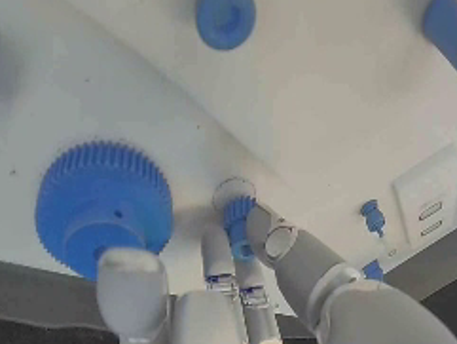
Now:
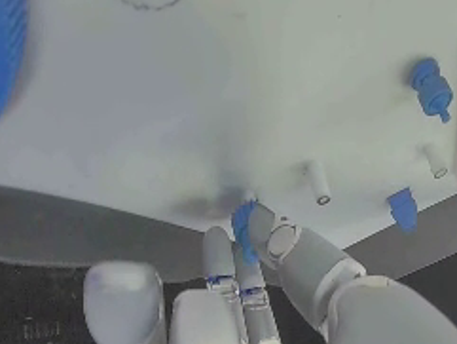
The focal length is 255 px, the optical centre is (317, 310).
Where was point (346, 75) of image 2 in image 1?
[323, 220]
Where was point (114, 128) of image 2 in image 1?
[198, 258]
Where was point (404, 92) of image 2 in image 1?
[358, 217]
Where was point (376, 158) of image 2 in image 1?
[347, 251]
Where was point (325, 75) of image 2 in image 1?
[311, 223]
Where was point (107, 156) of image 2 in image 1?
[189, 271]
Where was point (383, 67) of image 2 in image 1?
[344, 211]
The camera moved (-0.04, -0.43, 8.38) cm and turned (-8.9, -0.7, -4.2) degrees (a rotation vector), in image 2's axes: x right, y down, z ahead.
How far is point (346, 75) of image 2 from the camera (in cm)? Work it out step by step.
In image 1: (323, 220)
Lens distortion: too large to triangulate
Depth by eye ≈ 8.3 cm
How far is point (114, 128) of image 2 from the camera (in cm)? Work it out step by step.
In image 1: (198, 258)
Lens distortion: too large to triangulate
Depth by eye ≈ 6.5 cm
